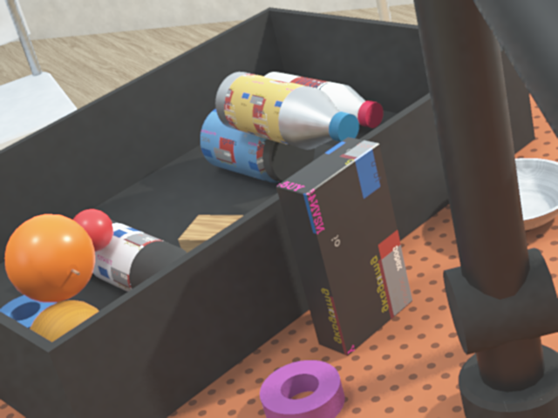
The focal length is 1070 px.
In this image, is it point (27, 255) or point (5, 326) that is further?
point (27, 255)

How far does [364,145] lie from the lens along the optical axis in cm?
88.4

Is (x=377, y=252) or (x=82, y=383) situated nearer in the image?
(x=82, y=383)

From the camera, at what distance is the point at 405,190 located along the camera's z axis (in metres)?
1.04

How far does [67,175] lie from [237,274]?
396mm

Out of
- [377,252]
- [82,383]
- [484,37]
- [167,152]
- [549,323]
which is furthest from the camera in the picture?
[167,152]

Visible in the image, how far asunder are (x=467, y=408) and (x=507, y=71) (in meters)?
0.44

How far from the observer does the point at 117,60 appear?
4365 mm

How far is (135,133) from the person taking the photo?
1288 millimetres

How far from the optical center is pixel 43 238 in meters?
0.92

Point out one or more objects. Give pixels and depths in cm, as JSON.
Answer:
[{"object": "box", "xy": [346, 244], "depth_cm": 87.9}, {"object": "bottle", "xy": [282, 111], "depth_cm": 108.2}]

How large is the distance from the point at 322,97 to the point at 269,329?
260 millimetres

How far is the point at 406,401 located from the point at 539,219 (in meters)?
0.24

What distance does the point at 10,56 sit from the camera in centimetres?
476.8

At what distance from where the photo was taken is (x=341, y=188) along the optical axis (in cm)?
86.1

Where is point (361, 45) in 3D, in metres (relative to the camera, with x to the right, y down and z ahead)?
(0.100, -0.198, 1.288)

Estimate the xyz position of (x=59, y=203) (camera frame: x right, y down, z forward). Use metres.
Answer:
(-0.255, -0.007, 1.238)

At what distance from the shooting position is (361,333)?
916mm
